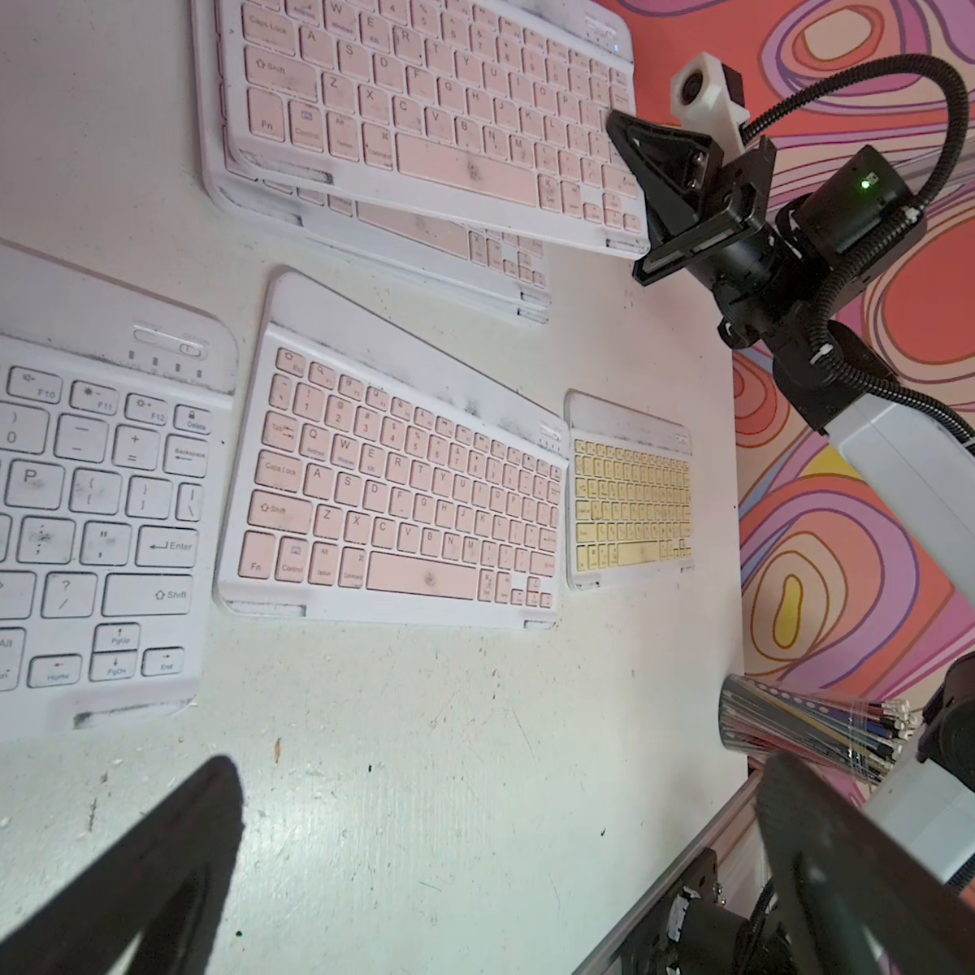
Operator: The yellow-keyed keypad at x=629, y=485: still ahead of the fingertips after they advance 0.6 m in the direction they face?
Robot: no
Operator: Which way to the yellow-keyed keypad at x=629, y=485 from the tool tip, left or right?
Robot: That's right.
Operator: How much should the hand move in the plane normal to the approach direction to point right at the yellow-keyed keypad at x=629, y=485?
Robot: Go 0.121 m to the right and 0.142 m down.
